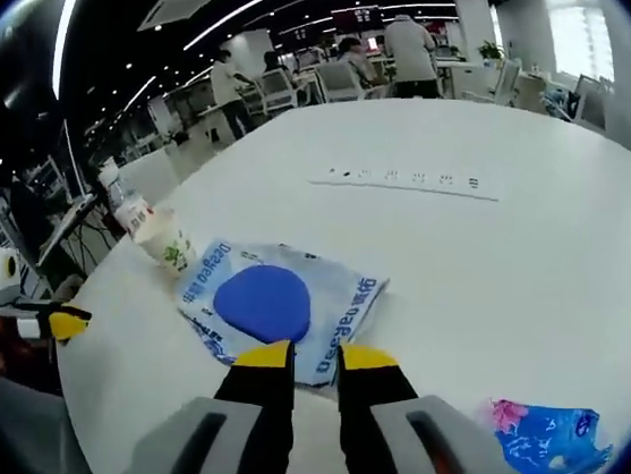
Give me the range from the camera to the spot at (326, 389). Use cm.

15

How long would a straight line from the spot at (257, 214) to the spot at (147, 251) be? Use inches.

7

